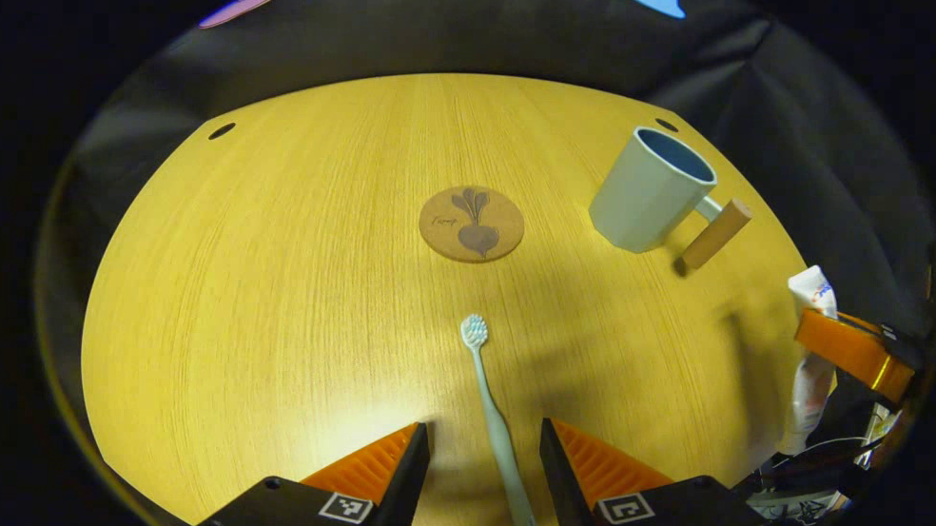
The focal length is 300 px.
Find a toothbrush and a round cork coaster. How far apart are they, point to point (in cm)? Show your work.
Toothbrush: pixel (474, 331), depth: about 18.0 cm
Round cork coaster: pixel (470, 224), depth: about 22.3 cm
Offset in the image plane: about 8.6 cm
Depth offset = 22.3 - 18.0 = 4.3 cm
Distance = sqrt(offset in the image plane^2 + depth offset^2) = sqrt(8.6^2 + 4.3^2) = 9.6 cm
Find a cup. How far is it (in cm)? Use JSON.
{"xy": [660, 182], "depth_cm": 16.8}
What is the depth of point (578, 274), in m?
0.219
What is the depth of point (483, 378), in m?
0.168
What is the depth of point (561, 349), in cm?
18.8
